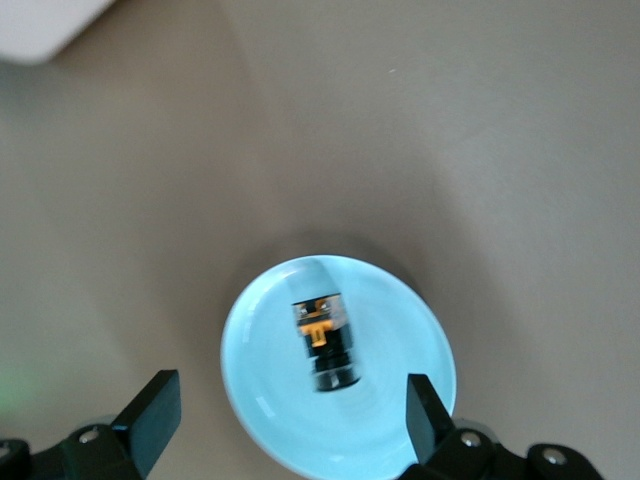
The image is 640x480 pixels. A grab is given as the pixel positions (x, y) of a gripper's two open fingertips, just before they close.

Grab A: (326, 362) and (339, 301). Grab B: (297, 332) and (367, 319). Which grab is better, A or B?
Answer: B

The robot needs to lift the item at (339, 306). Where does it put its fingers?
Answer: [[292, 339], [376, 324]]

